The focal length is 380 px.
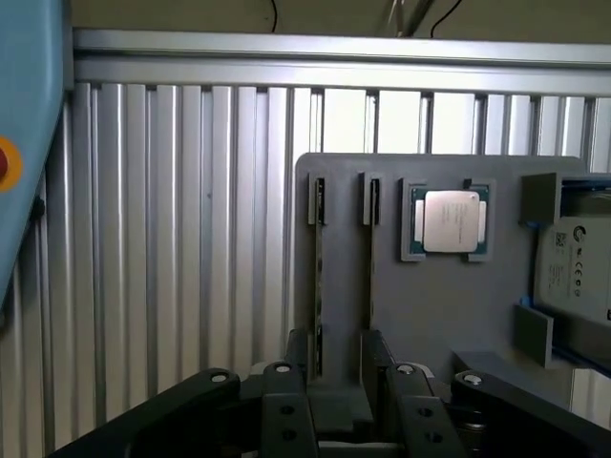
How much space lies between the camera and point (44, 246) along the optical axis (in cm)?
27.8

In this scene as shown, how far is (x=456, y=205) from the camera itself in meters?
0.254

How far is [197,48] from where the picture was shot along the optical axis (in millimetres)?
265

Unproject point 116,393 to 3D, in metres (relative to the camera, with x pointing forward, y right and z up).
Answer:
(0.284, -0.143, -0.122)

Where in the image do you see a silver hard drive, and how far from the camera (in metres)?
[578,267], 0.225 metres

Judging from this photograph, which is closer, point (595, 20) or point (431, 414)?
point (431, 414)

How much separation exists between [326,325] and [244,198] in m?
0.110

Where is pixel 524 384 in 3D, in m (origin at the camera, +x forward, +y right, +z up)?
(0.230, 0.136, -0.093)

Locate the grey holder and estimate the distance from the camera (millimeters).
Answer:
(449, 305), 273 millimeters

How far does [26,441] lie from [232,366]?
0.560ft

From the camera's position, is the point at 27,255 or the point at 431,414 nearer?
the point at 431,414

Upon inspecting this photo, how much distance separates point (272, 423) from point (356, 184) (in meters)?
0.207

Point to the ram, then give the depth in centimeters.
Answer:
(318, 277), 26.3 centimeters

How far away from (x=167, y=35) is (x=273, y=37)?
75mm

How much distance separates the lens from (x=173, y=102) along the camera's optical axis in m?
0.271

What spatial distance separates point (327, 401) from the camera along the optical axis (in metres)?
0.274

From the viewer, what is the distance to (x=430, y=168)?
26.7 centimetres

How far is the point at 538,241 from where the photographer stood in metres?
0.263

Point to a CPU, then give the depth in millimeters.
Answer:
(449, 221), 255 millimeters

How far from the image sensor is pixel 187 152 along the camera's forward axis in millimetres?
273

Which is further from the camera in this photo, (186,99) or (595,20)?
(595,20)
